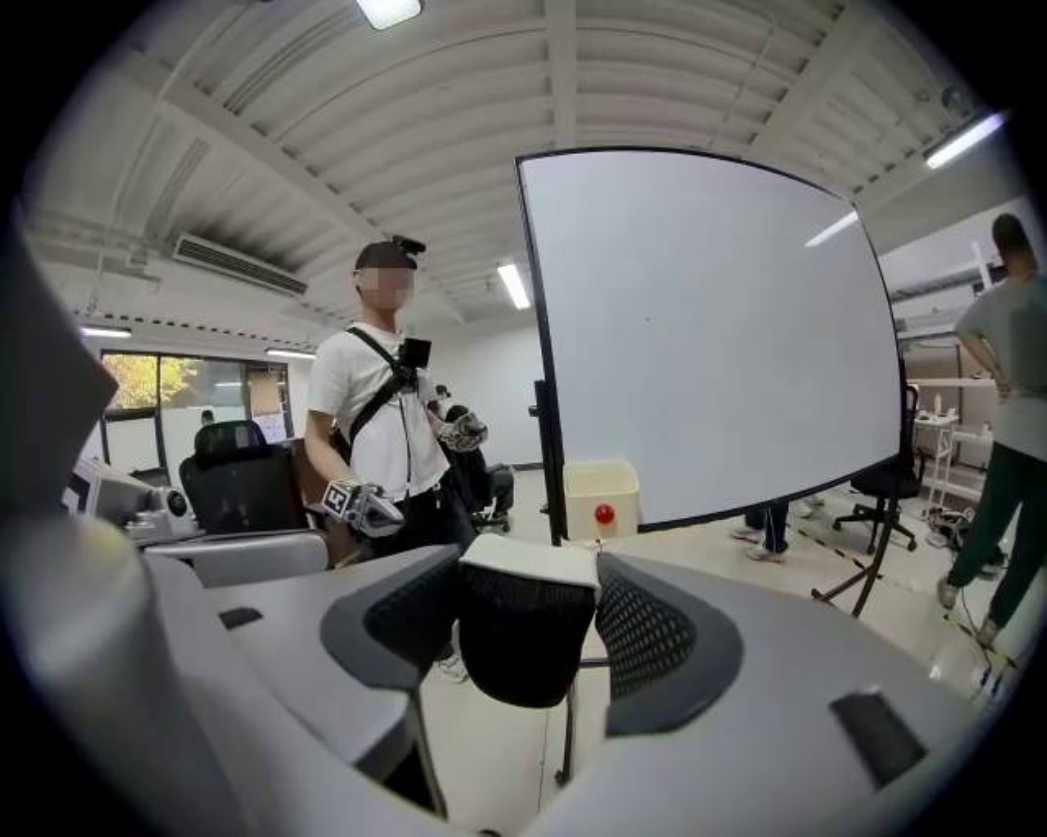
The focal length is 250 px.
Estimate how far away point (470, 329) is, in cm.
347.6
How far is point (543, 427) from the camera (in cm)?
48.0
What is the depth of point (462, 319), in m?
3.435
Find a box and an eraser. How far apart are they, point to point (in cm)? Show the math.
Box: pixel (601, 494), depth ~ 37.2 cm
Eraser: pixel (521, 640), depth ~ 8.4 cm
Gap across the image ~ 12.4 cm
Depth gap = 37.2 - 8.4 = 28.8 cm
Distance = sqrt(gap across the image**2 + depth gap**2) = sqrt(12.4**2 + 28.8**2) = 31.4 cm
